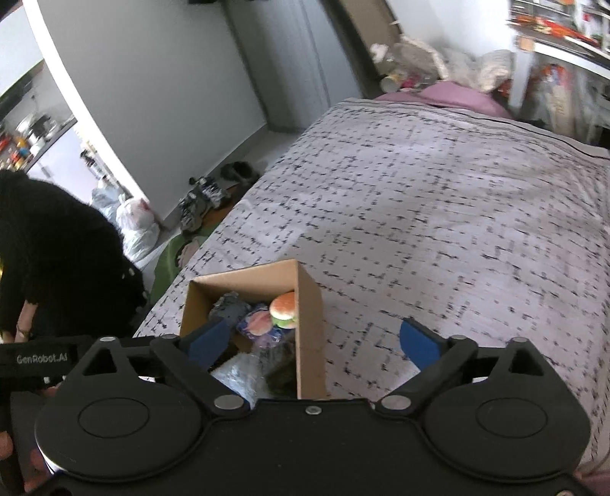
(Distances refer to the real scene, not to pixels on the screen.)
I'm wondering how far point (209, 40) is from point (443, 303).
Point (443, 303) and point (209, 40) sit about 162.7 cm from each other.
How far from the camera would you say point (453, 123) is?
The estimated depth of point (453, 123) from the camera is 54.8 cm.
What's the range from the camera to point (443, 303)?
From the viewpoint of this photo, point (443, 303) is 32.3 cm away.
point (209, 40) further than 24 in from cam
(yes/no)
yes
